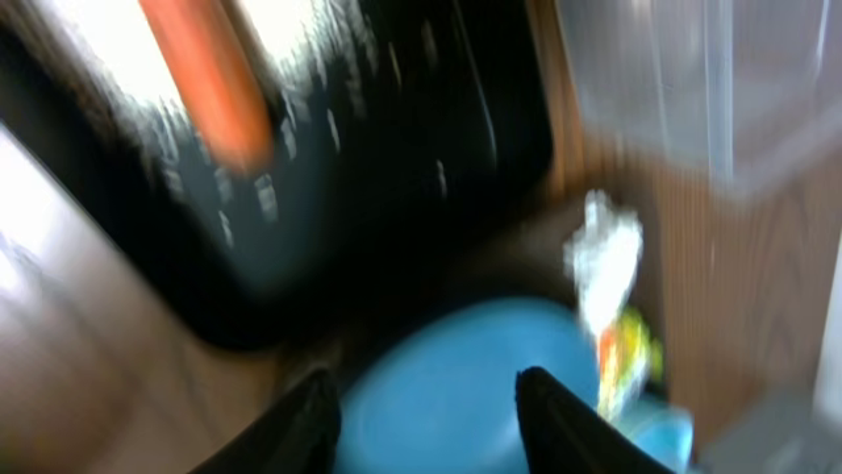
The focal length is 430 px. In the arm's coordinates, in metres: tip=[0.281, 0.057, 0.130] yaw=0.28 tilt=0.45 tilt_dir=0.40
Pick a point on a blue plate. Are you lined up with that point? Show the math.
Blue plate: pixel (428, 406)
Going straight down, the gripper lands at: (301, 204)
Offset right in the picture ≈ 0.070 m
Offset up in the picture ≈ -0.156 m
Picture right, in the arm's axes = (cos(yaw), sin(yaw)) = (cos(0.28), sin(0.28)) = (0.961, 0.276)
Picture up, in the arm's axes = (-sin(yaw), cos(yaw)) = (-0.276, 0.961)
Move = offset right × picture right + offset up × picture up = 0.070 × (0.961, 0.276) + (-0.156) × (-0.276, 0.961) = (0.110, -0.131) m
Goal = tip + move = (0.281, 0.057) + (0.110, -0.131) = (0.391, -0.074) m
Length of the move = √(0.110² + (-0.131)²) = 0.171 m
Lined up (within 0.02 m)? 0.171 ≥ 0.02, so no
